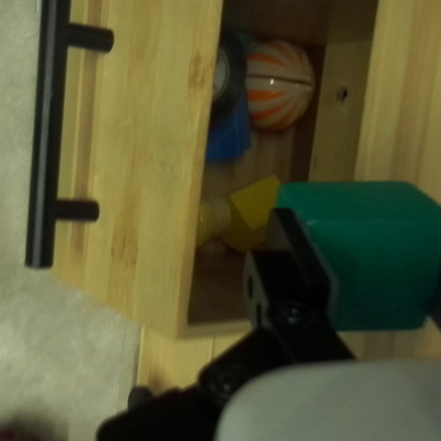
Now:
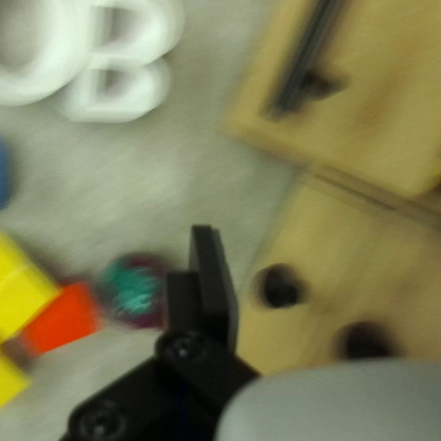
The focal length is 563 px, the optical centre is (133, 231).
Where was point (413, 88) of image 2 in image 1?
[144, 211]
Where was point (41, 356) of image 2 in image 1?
out of view
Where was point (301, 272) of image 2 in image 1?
[171, 381]
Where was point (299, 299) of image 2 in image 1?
hidden
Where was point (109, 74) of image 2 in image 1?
out of view
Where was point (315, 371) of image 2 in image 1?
on the gripper
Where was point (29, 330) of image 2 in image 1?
out of view
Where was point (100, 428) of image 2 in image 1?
on the gripper
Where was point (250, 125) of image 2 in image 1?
hidden
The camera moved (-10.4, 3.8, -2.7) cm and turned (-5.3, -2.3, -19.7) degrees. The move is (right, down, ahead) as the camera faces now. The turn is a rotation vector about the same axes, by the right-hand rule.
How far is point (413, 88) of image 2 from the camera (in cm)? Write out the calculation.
Match in image 1: (144, 211)
Lens distortion: small
With the camera's turn undone = (144, 211) rotated by (5.3, 2.3, 19.7) degrees = (181, 168)
Parallax in x = 181 - 413 = -232 px
Pixels from centre = 181 - 133 = 48 px
Depth = (focal length * move right - pixels from centre * move ahead) / parallax = (563 * (-10.4) - 48 * (-2.7)) / (-232) = (-5855.2 - (-129.6)) / (-232) = -5725.6 / (-232) = 24.7 cm
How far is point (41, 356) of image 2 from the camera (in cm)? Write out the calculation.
Match in image 1: out of view, so can't triangulate
Depth: about 38.0 cm
